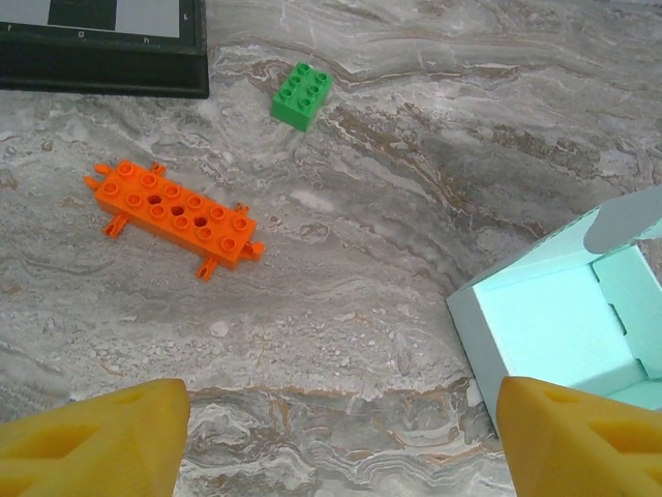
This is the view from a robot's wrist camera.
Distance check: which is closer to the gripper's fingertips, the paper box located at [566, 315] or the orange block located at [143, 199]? the orange block
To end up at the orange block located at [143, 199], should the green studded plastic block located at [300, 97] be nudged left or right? left
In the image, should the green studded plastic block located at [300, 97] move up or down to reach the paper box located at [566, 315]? down
